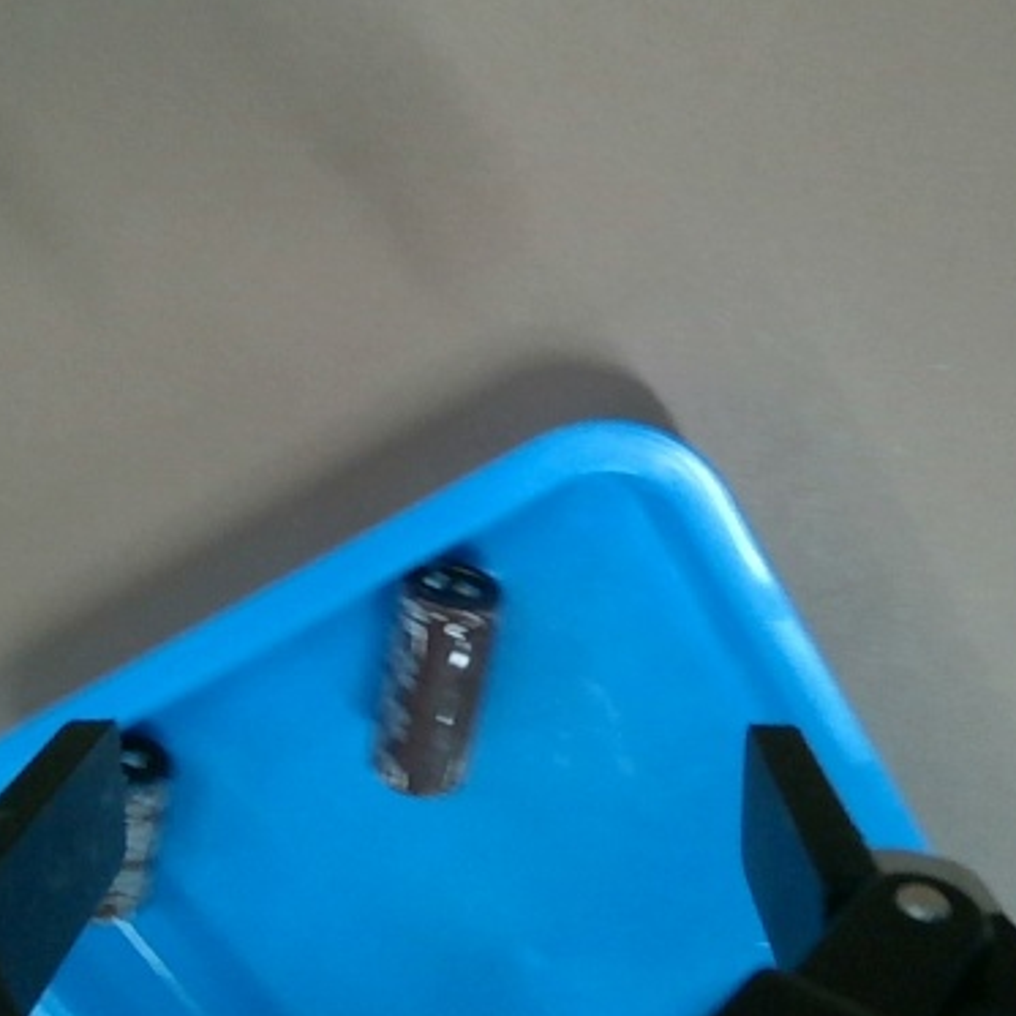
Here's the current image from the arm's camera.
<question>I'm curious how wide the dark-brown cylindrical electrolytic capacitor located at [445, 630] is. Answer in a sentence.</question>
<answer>In reality, the dark-brown cylindrical electrolytic capacitor located at [445, 630] is 2.6 cm wide.</answer>
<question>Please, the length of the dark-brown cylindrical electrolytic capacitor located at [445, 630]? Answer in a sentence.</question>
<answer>The physical length of the dark-brown cylindrical electrolytic capacitor located at [445, 630] comes to roughly 6.6 cm.</answer>
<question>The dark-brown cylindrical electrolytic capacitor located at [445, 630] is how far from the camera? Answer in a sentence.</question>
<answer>Relative to the camera, the dark-brown cylindrical electrolytic capacitor located at [445, 630] sits at a depth of 28.7 cm.</answer>
